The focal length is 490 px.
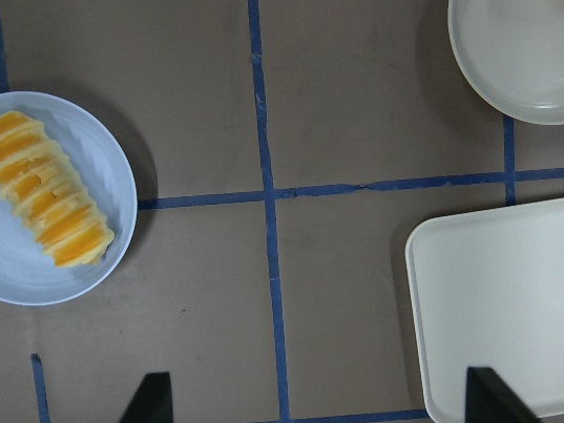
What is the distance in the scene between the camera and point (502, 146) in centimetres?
47.7

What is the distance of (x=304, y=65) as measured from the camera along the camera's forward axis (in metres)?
0.46

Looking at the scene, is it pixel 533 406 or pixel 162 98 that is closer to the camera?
pixel 162 98

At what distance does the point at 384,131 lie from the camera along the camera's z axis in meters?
0.47

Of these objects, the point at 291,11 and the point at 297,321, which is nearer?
the point at 291,11

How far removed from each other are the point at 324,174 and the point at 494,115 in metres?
0.18

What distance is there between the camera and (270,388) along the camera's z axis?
50.4cm

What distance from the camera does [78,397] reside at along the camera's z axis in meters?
0.50

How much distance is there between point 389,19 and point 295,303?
29.3cm

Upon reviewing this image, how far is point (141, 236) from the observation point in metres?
0.48

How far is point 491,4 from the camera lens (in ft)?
1.49

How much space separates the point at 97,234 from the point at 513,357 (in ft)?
1.41

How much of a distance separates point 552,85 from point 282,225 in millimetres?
295

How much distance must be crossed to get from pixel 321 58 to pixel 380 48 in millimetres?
57

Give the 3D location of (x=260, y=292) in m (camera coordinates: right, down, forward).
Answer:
(-0.021, 0.082, 0.492)

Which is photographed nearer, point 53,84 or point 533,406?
point 53,84

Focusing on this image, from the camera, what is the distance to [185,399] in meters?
0.50

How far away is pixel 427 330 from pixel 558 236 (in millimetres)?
161

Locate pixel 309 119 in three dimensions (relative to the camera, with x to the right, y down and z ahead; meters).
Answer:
(0.027, -0.090, 0.471)

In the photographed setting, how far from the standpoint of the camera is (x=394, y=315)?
19.54 inches

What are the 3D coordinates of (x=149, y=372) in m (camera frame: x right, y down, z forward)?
(-0.135, 0.164, 0.500)
